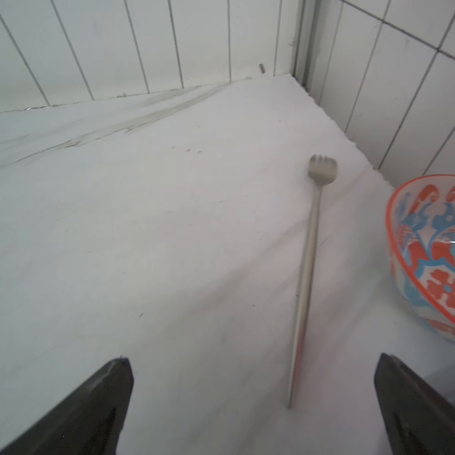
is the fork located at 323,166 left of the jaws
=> Nope
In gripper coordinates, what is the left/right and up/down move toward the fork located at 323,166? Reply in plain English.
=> In the gripper frame, pointing the fingers straight at the fork located at 323,166 calls for a shift of 0.069 m right and 0.023 m up.
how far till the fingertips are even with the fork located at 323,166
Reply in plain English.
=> The axial distance from the jaws to the fork located at 323,166 is 0.199 m.
